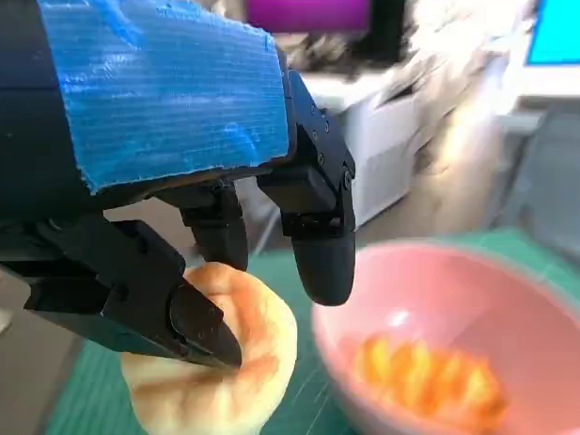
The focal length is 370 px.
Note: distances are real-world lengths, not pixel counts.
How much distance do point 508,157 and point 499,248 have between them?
619mm

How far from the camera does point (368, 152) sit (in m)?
1.486

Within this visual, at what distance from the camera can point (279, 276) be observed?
1.486 feet

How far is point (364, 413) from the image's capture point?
211 millimetres

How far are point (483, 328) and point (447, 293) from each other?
4.0cm

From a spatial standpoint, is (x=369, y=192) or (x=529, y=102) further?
(x=369, y=192)

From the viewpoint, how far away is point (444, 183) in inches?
79.85

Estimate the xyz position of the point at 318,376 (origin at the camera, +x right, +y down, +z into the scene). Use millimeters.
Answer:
(25, 141, 327)

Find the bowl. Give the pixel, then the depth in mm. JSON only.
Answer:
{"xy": [517, 302], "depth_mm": 304}

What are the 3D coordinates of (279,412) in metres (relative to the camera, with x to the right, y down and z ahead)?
(-0.008, 0.158, 0.296)

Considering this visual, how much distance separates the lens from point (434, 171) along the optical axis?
216.3cm

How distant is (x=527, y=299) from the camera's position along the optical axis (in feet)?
0.977

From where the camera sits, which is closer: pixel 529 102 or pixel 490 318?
pixel 490 318

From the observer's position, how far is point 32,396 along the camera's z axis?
0.310 m

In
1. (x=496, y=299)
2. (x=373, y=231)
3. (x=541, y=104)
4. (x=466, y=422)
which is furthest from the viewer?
(x=373, y=231)

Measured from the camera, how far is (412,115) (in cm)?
167.9

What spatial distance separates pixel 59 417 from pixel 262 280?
0.763 feet

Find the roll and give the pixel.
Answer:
(227, 377)

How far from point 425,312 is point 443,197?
168.4cm
